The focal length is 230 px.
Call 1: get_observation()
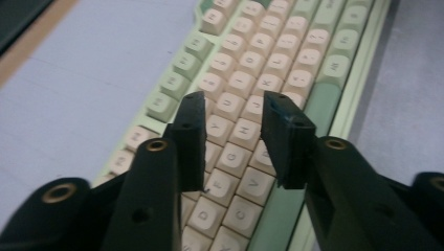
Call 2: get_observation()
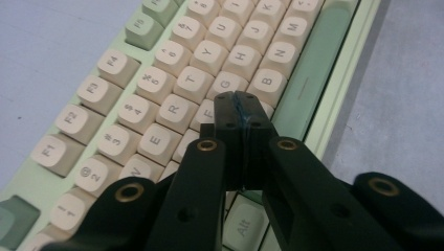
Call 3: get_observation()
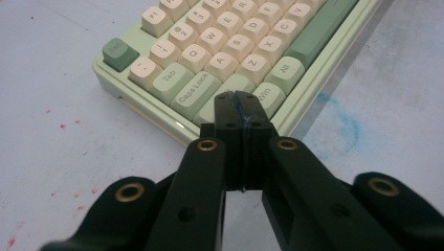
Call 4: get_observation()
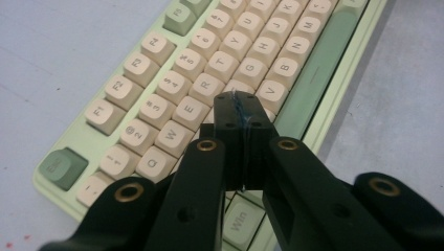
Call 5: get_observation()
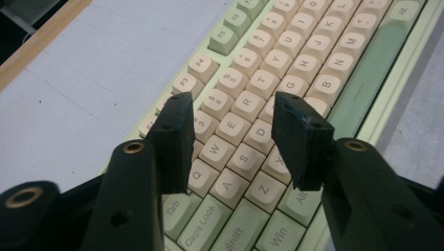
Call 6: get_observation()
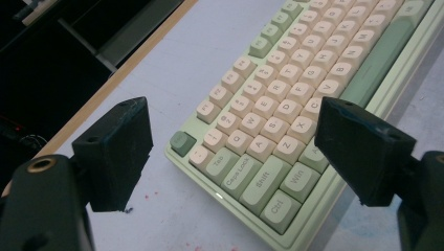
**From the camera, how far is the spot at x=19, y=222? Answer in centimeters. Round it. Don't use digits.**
Five centimetres.

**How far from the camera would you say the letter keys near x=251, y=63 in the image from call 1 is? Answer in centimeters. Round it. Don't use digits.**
Sixteen centimetres.

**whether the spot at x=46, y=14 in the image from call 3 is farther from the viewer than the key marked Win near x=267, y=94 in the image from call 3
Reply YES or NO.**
YES.

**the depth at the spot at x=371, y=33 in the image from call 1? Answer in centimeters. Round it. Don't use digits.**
Sixteen centimetres.

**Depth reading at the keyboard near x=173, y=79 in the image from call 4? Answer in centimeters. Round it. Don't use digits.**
Fourteen centimetres.

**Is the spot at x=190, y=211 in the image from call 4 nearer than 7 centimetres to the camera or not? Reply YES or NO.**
YES.

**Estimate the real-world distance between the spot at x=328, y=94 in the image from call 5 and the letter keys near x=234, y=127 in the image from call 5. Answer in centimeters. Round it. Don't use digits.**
Six centimetres.

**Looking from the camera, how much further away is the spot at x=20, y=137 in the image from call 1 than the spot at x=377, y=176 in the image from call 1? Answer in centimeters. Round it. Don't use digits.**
Seventeen centimetres.

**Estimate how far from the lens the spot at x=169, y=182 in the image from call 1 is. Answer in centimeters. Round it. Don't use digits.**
Six centimetres.

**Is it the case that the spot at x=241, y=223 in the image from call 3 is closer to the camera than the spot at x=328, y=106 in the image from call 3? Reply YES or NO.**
YES.

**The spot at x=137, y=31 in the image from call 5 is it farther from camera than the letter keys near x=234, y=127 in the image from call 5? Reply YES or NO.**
YES.

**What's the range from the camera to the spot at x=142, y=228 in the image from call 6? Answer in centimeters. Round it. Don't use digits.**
Twenty-one centimetres.

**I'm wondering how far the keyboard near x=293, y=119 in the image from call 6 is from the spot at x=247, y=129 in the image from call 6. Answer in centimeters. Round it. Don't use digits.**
Four centimetres.

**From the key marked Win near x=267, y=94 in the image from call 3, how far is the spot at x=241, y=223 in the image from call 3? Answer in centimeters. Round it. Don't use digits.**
Seven centimetres.

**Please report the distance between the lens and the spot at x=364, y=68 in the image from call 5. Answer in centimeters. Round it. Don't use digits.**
Fourteen centimetres.

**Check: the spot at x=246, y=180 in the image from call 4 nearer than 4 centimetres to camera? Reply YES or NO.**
NO.

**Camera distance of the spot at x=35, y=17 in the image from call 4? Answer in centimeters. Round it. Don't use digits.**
Twenty-three centimetres.

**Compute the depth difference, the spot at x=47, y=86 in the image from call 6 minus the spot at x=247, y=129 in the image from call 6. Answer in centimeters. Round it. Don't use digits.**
One hundred twenty-four centimetres.

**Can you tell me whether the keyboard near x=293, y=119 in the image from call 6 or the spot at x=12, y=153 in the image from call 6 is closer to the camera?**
The keyboard near x=293, y=119 in the image from call 6.

